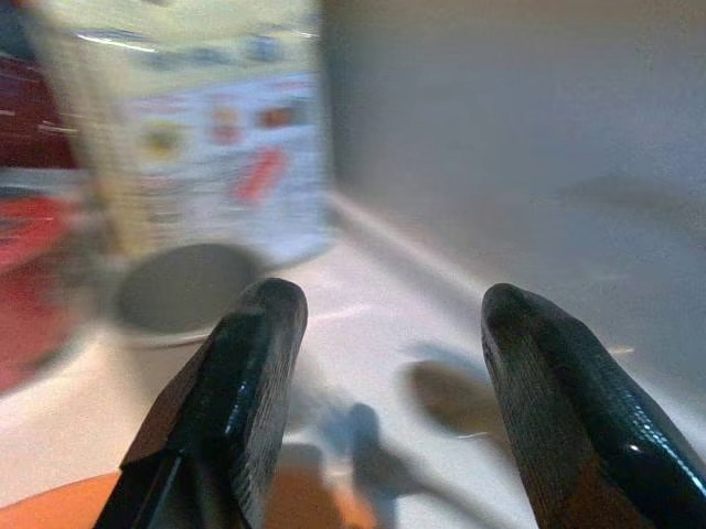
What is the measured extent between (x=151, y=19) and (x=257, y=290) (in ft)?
0.772

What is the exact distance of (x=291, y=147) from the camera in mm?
304

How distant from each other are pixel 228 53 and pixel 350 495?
24.8 cm

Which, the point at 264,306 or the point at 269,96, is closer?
the point at 264,306

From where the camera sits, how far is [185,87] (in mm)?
250

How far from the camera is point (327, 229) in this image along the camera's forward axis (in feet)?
1.159

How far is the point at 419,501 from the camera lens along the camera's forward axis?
0.681ft

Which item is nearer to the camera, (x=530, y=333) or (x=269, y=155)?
(x=530, y=333)

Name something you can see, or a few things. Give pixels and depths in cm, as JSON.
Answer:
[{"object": "white carton", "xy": [211, 154], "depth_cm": 27.4}]

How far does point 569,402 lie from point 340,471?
0.180m

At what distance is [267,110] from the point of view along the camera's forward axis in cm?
28.4

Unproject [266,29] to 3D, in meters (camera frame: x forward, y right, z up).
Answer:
(0.280, -0.058, 0.150)

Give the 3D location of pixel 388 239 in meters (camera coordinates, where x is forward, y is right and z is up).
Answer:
(0.371, 0.026, 0.021)

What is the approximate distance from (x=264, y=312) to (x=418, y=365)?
0.216 meters

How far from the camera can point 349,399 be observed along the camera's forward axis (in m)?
0.257

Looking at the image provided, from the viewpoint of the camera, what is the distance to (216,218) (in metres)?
0.293

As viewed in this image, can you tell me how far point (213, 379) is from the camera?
0.066 meters

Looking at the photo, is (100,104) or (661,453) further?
(100,104)
